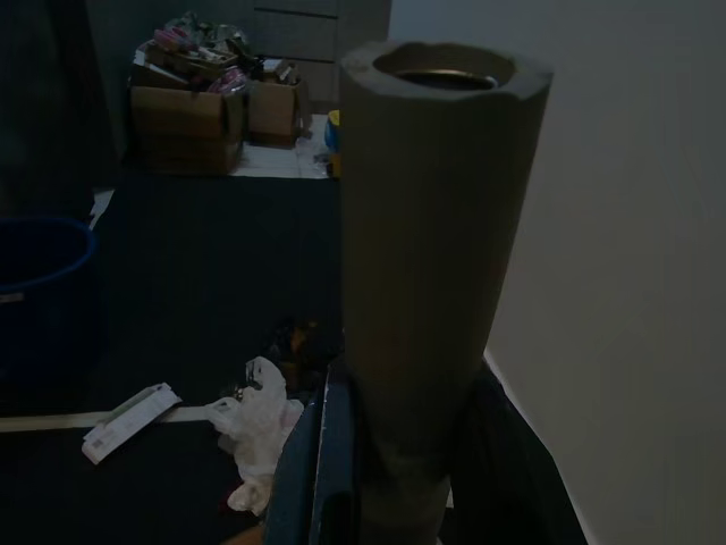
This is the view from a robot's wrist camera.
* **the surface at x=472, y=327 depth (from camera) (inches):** 2.7
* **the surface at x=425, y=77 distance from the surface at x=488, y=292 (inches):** 1.3
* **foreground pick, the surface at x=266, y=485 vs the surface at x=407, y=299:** surface at x=407, y=299
